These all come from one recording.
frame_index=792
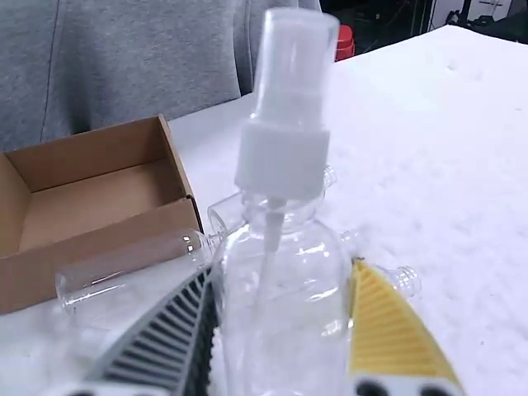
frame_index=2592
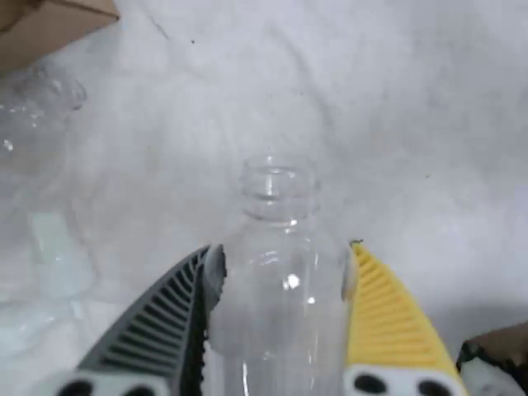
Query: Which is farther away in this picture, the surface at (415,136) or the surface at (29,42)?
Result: surface at (415,136)
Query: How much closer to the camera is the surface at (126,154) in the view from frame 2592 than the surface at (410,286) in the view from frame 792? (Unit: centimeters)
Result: 8.9
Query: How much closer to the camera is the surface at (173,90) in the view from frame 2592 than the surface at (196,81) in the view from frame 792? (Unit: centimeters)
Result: 32.8
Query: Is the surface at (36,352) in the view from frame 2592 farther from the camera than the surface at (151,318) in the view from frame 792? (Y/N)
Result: Y
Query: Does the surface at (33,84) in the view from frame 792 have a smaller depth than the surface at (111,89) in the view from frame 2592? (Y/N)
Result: N
